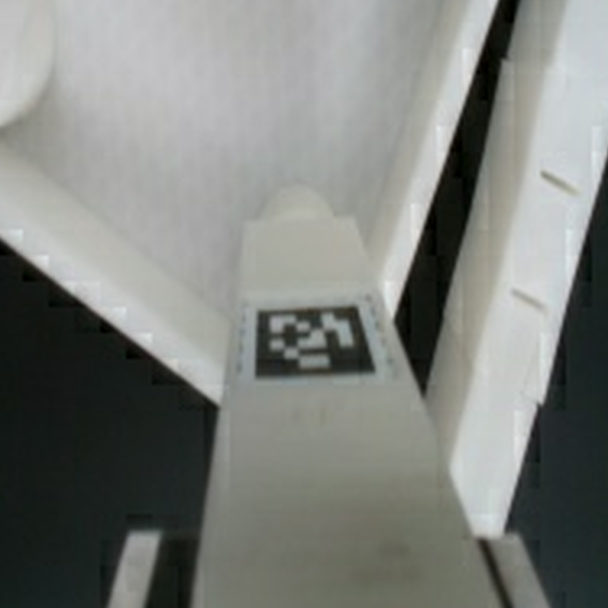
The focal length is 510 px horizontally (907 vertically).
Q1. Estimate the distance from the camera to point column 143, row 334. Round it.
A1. 15 centimeters.

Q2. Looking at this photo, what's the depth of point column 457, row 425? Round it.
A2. 15 centimeters.

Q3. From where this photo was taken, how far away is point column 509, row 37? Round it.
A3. 16 centimeters.

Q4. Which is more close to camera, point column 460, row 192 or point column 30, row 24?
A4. Point column 30, row 24.

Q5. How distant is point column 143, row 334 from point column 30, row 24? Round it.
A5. 6 centimeters.

